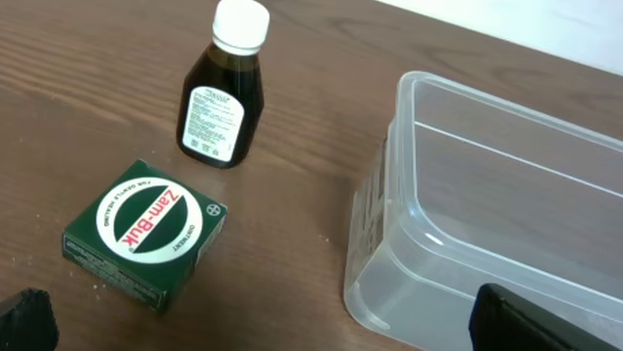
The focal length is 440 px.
Q1. Is the robot's tool lined up with the white cap near [241, 19], allowing 0.8 inches of error? (yes/no)
A1. no

Q2. Say whether the dark green Bayer box near [138, 239] is left of the gripper. (yes/no)
A2. yes

Q3. how far do I still have to push forward to be even with the dark green Bayer box near [138, 239]
A3. about 5 inches

